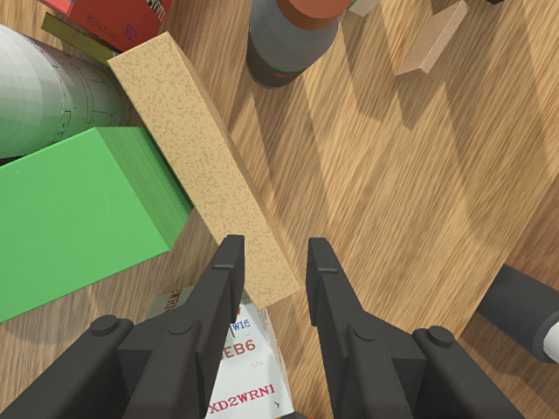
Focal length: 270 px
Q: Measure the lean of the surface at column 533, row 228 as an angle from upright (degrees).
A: 0
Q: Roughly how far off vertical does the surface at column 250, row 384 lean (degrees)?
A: 90
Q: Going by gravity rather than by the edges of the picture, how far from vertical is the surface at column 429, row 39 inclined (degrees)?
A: 0
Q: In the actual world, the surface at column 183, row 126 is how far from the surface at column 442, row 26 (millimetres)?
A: 208
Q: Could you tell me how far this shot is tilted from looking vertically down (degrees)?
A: 19
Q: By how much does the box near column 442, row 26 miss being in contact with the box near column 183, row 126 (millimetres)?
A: 152
